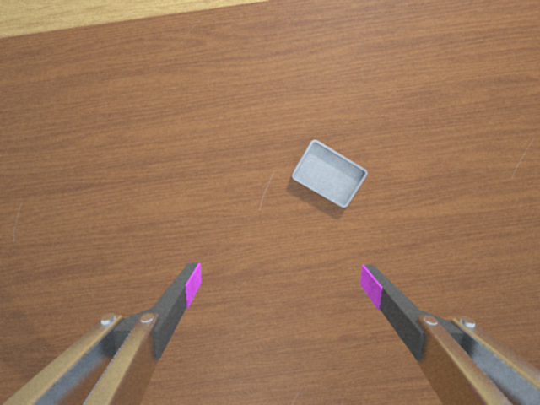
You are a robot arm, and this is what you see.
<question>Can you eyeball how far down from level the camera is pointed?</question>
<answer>80°.</answer>
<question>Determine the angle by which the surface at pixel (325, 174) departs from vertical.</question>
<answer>90°.</answer>
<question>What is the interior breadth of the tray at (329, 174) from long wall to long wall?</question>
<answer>4.4 centimetres.</answer>
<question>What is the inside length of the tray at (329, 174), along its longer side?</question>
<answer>6.9 centimetres.</answer>
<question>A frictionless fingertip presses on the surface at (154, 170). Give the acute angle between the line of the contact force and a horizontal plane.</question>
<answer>90°.</answer>
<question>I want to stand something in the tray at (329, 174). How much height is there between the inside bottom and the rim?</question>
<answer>0.8 centimetres.</answer>
